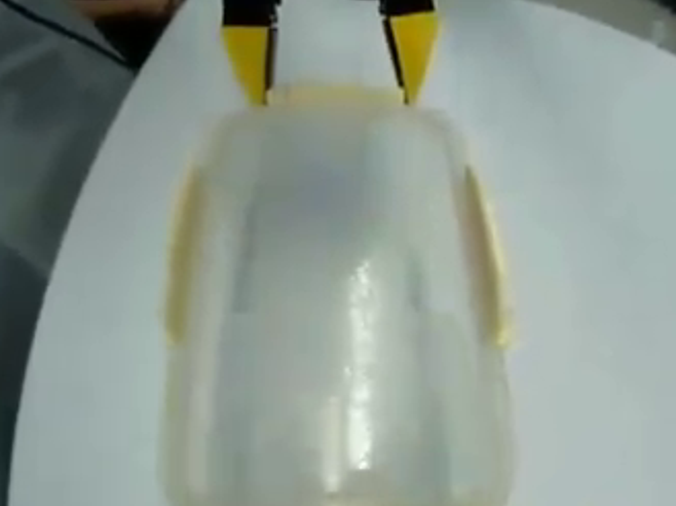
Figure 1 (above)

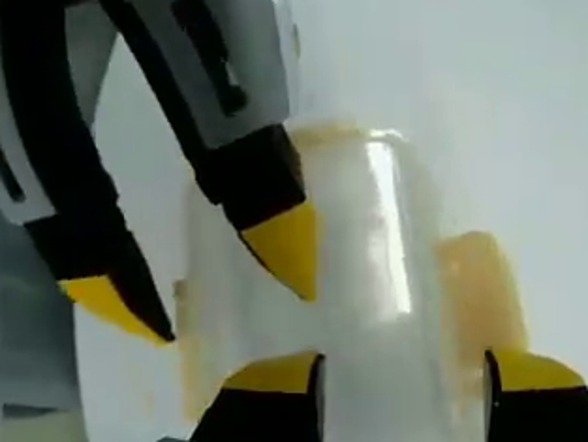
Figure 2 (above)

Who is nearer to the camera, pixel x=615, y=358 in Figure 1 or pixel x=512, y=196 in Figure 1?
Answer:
pixel x=615, y=358 in Figure 1
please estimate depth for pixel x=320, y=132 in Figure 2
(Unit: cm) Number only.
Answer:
25.1
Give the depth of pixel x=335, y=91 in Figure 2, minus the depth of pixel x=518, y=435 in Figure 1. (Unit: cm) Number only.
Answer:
4.5
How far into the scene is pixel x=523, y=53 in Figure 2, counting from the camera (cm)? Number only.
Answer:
22.9
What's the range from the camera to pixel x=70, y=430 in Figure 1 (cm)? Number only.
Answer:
20.3
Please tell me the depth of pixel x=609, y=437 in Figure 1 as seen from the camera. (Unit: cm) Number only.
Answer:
21.1
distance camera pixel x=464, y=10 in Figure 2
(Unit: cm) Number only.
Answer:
25.1
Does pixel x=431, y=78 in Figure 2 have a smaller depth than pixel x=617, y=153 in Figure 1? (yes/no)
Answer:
yes
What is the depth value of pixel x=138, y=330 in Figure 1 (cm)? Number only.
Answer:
24.0
